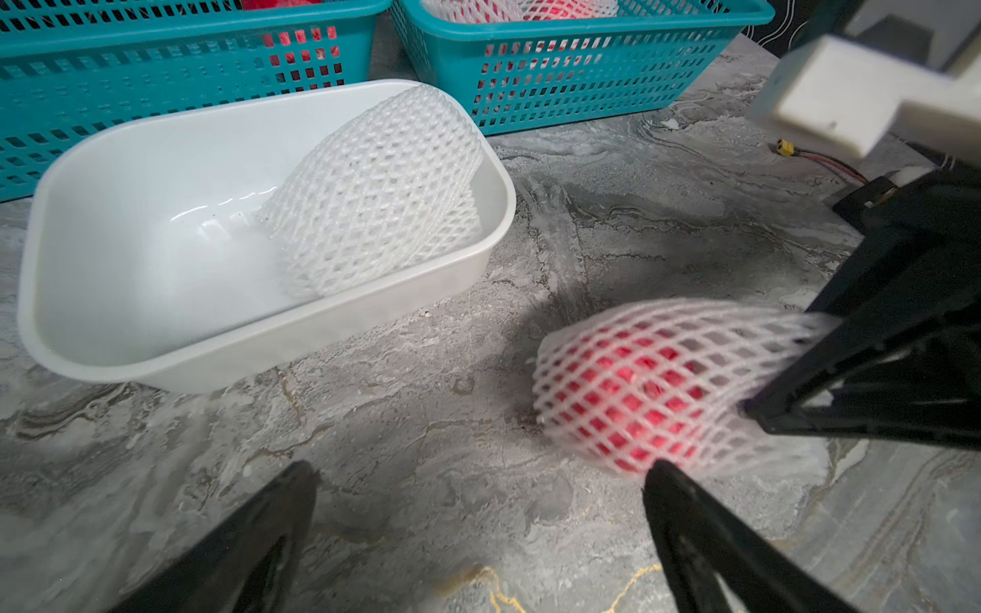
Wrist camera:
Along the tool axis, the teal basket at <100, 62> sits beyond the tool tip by 6.6 inches.
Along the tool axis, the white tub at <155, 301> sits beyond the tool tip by 5.1 inches.
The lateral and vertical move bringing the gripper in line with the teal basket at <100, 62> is 8.7 inches to the left and 4.3 inches up.
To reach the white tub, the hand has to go left.
